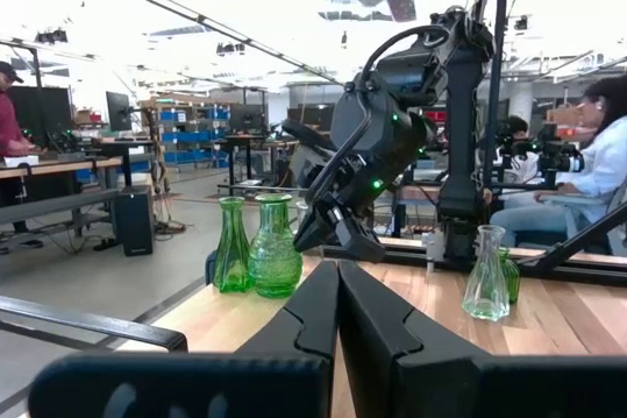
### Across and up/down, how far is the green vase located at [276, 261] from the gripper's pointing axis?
left: 2.0 inches, down: 6.9 inches

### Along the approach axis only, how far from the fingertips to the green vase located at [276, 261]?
13.9 inches

